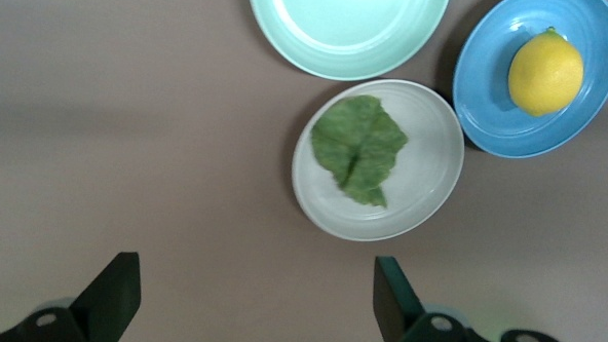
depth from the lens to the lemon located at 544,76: 39.3cm
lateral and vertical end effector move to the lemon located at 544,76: 27.1cm right, 9.0cm up
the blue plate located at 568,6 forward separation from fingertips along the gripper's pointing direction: 26.7cm
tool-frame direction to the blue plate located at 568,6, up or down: up
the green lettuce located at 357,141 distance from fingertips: 28.9cm
